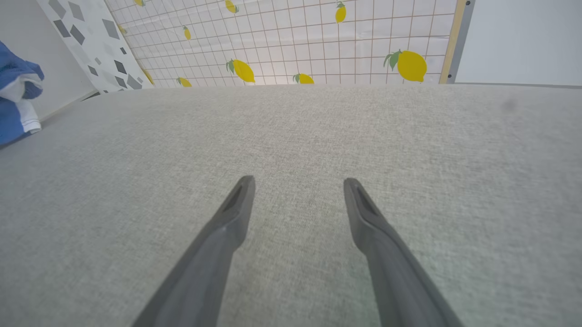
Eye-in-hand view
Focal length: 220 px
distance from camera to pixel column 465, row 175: 5.0in
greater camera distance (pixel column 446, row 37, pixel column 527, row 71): pixel column 527, row 71
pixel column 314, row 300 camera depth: 3.6in
